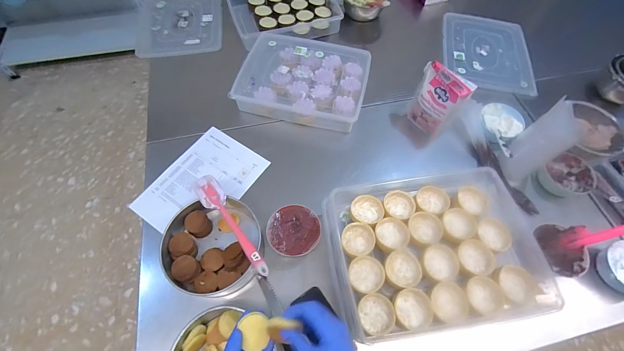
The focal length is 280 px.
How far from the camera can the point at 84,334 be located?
1178 mm

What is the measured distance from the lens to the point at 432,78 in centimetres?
70.7

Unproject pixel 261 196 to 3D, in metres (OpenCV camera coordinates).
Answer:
(-0.126, 0.053, 0.706)

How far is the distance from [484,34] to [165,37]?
43.40 inches

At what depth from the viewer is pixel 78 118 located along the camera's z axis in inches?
68.99

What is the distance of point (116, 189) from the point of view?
147.5cm

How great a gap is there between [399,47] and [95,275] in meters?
1.657

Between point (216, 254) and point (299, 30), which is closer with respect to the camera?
point (216, 254)

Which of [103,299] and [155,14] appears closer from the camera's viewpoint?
[155,14]

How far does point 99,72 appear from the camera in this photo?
1.835 meters

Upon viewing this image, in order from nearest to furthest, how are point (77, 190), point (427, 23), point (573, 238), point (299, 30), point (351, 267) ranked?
point (351, 267), point (573, 238), point (299, 30), point (427, 23), point (77, 190)

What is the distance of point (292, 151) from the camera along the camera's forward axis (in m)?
0.769

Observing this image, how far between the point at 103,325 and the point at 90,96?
1.394 m

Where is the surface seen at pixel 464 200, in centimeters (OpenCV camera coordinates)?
(33.9, 5.5, 62.6)

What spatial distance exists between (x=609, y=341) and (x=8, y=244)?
272.8cm

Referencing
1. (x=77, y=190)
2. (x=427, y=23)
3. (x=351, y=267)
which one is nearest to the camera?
(x=351, y=267)

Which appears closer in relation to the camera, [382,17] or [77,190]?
[382,17]

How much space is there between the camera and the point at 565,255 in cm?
62.0

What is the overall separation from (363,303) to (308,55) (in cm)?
69.8

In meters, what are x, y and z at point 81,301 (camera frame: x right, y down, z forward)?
(-1.015, 0.554, 1.242)

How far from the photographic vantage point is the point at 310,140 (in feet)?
2.602

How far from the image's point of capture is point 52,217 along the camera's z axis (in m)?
1.422

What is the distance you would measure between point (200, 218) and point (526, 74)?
1.058 meters
